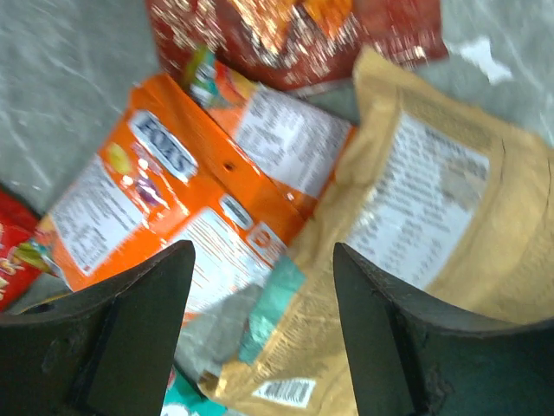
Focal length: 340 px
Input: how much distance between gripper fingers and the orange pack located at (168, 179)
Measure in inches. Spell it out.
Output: three inches
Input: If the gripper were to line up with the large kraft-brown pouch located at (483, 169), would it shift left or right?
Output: right
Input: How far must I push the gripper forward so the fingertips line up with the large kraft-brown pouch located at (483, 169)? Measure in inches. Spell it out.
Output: two inches
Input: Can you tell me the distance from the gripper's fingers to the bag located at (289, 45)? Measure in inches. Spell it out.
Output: five inches
